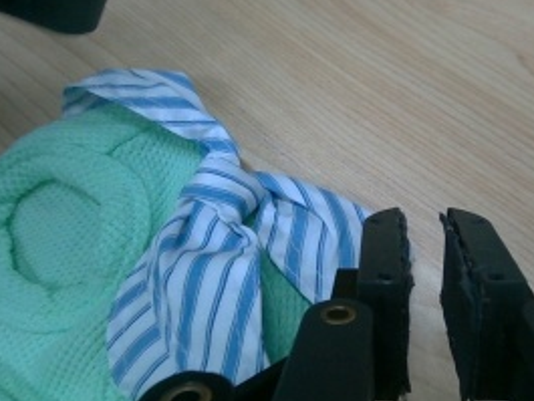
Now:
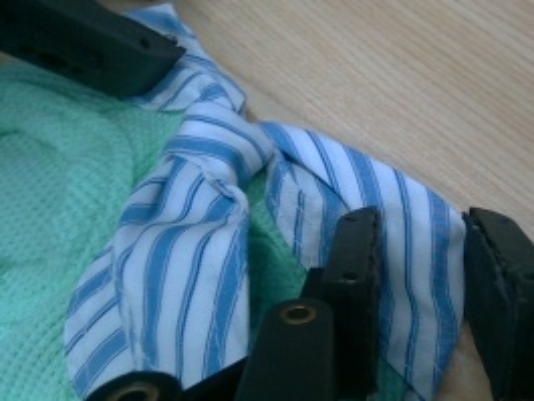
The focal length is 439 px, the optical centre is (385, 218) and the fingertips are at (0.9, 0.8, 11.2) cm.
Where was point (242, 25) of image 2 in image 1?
[231, 98]
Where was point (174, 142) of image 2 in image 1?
[190, 188]
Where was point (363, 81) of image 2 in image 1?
[324, 137]
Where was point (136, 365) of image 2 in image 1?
[169, 352]
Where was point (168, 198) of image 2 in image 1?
[192, 231]
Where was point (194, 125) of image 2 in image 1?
[206, 177]
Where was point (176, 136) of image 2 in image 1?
[192, 183]
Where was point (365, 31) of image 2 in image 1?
[325, 99]
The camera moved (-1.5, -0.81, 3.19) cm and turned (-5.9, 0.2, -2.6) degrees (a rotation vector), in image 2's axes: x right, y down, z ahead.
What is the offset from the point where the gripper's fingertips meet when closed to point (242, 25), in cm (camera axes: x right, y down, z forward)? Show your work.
In image 1: (231, 98)
Lens distortion: small, but the parallax is too slight for a reliable depth
Estimated depth ≈ 14.2 cm
Right of the camera = (x - centre x) · depth / focal length = (242 - 385) · 14.2 / 439 = -4.6 cm
Down from the camera = (y - centre y) · depth / focal length = (25 - 218) · 14.2 / 439 = -6.2 cm
From the fingertips = (right, down, depth) - fingertips = (-4.6, -6.2, 14.2) - (0.9, 0.8, 11.2) = (-5.5, -7.0, 3.0) cm
Would closing now pinch that exact spot? no
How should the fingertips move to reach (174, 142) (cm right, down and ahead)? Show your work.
In image 1: (190, 188)
Lens distortion: too large to triangulate
Estimated depth ≈ 10.0 cm
Right of the camera = (x - centre x) · depth / focal length = (174 - 385) · 10.0 / 439 = -4.8 cm
Down from the camera = (y - centre y) · depth / focal length = (142 - 218) · 10.0 / 439 = -1.7 cm
From the fingertips = (right, down, depth) - fingertips = (-4.8, -1.7, 10.0) - (0.9, 0.8, 11.2) = (-5.7, -2.5, -1.2) cm
Would closing now pinch that exact spot? no
